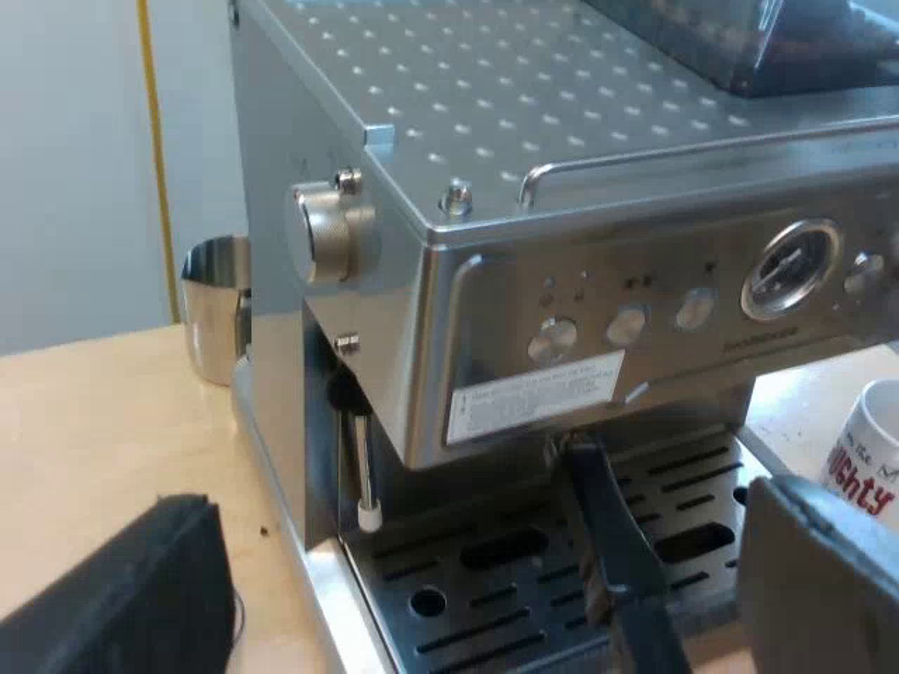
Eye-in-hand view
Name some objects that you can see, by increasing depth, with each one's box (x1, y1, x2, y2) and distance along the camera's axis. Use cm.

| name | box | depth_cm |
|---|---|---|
| silver espresso machine | [229, 0, 899, 674] | 24.2 |
| white mug | [820, 381, 899, 531] | 56.4 |

